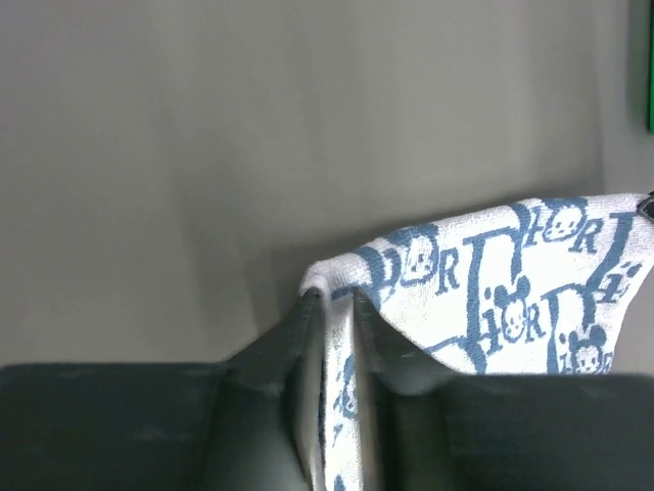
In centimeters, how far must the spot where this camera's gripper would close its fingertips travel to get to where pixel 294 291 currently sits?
3.1

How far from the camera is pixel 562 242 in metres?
0.247

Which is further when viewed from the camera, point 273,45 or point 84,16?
point 273,45

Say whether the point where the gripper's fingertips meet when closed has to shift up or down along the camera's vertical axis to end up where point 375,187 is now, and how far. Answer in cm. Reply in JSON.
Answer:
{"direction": "up", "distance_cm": 4.7}

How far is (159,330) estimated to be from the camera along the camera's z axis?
149mm

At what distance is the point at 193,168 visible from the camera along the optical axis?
0.149 meters

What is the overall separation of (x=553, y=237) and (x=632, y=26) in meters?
0.186

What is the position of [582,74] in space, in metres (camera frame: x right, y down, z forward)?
(0.170, -0.116, 0.267)

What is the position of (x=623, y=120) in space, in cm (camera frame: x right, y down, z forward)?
(22.2, -9.6, 30.0)

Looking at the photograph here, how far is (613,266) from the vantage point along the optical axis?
267 mm

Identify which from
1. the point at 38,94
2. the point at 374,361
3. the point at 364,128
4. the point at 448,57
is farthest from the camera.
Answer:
the point at 448,57

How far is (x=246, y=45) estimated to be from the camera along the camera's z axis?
154 millimetres

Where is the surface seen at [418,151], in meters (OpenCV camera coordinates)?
(0.044, -0.048, 0.202)

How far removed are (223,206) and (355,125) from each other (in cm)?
7.1

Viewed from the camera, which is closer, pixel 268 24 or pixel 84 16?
pixel 84 16

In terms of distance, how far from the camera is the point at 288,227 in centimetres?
17.1

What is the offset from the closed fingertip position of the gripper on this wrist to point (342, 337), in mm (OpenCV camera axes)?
(3, 19, 18)

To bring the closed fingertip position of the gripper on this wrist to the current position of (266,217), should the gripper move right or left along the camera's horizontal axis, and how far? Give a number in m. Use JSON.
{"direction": "left", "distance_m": 0.028}

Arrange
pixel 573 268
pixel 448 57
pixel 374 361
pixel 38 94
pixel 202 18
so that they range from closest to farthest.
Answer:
pixel 374 361 → pixel 38 94 → pixel 202 18 → pixel 448 57 → pixel 573 268

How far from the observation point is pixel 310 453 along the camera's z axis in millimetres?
95

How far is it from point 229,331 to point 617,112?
1.038ft

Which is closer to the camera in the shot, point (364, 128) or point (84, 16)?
point (84, 16)

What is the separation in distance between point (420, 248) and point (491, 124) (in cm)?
9.5

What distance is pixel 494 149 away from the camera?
0.756 feet

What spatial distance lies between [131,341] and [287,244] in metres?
0.070

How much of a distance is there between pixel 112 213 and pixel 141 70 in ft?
0.166

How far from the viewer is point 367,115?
185 millimetres
